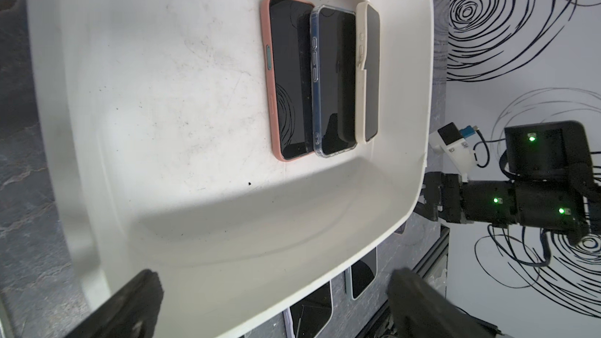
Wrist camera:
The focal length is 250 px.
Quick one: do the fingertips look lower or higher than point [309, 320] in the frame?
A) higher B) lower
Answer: A)
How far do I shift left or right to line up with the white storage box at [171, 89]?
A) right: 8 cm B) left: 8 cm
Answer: B)
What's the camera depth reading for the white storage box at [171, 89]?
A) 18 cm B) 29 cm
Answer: A)
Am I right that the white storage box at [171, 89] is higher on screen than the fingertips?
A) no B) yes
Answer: B)
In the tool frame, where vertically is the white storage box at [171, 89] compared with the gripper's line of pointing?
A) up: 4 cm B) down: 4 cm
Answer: A)
